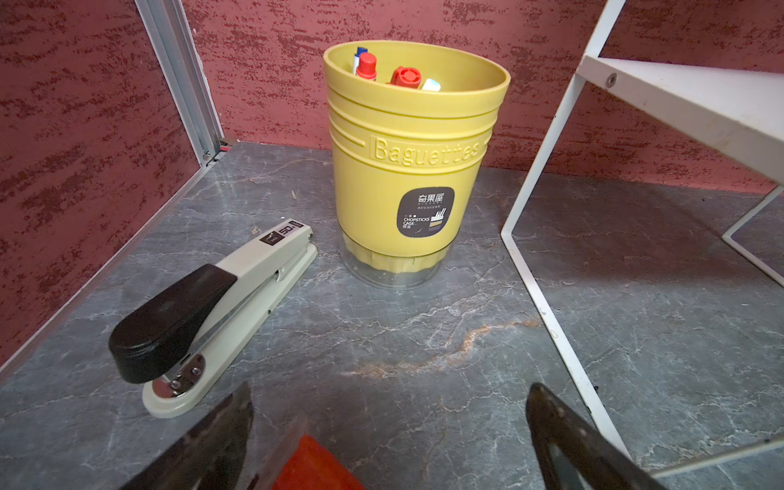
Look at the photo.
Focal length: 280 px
Gripper needs to go left or right to reach the grey-and-black stapler? Left
What is the distance between the camera and the grey-and-black stapler? 5.9 in
